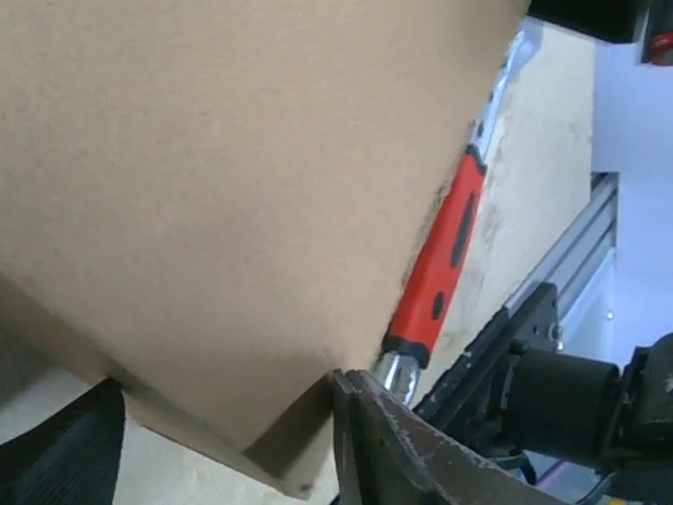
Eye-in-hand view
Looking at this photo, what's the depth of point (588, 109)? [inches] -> Roughly 21.0in
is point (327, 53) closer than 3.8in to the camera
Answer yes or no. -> No
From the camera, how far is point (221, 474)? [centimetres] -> Roughly 21.0cm
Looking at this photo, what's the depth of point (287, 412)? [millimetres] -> Roughly 141mm
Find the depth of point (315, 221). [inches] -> Roughly 5.6in
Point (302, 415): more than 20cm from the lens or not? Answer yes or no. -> No
